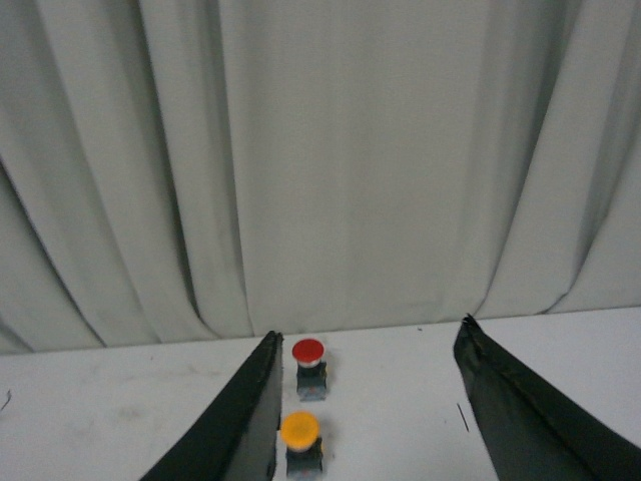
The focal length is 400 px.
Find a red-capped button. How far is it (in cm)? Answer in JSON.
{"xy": [307, 351], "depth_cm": 43.6}
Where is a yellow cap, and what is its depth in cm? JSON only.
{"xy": [298, 428], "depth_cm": 33.4}
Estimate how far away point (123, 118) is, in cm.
38.6
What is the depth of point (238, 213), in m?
0.446
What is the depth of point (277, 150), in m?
0.410
